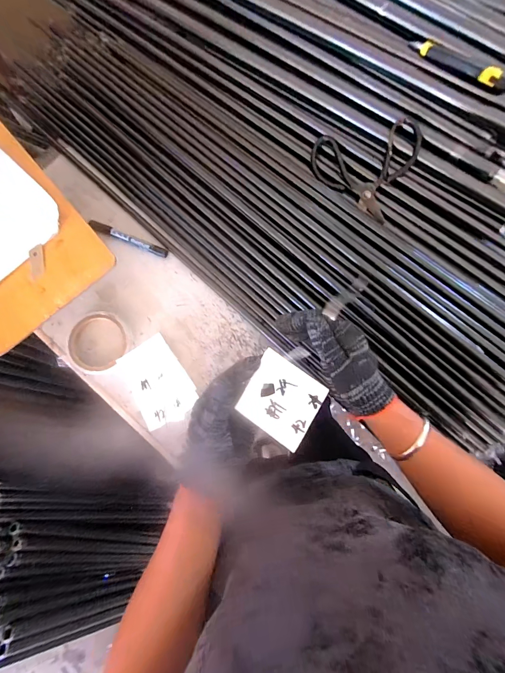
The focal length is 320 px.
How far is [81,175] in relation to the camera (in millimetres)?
553

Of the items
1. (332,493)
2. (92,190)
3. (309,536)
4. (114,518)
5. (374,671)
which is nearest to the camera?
(374,671)

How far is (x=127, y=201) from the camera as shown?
0.541m

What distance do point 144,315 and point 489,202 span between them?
58.2 cm

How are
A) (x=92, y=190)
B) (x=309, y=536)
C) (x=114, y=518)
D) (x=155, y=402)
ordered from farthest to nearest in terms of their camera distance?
(x=114, y=518), (x=92, y=190), (x=155, y=402), (x=309, y=536)

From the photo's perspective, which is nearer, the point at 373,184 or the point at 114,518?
the point at 373,184

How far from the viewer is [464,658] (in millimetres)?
171

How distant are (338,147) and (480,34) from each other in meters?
0.254

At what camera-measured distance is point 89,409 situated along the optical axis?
2.350 feet

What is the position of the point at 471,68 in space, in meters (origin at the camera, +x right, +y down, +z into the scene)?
(0.320, -0.391, 0.462)

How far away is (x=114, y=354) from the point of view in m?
0.496

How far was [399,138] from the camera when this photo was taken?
499 mm

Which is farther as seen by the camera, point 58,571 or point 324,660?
point 58,571

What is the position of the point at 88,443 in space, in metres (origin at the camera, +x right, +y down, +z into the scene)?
(-0.357, 0.234, 0.691)

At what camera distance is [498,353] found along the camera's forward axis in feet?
1.492

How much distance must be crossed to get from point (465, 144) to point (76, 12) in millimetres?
714

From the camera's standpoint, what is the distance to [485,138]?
1.618ft

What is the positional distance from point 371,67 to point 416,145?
0.152 metres

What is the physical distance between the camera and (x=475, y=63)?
18.25 inches

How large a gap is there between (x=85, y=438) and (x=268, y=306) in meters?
0.505

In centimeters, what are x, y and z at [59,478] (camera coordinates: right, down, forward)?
(-37.9, 28.0, 62.3)

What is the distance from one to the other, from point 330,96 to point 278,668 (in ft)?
2.290

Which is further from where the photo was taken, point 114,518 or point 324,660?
point 114,518
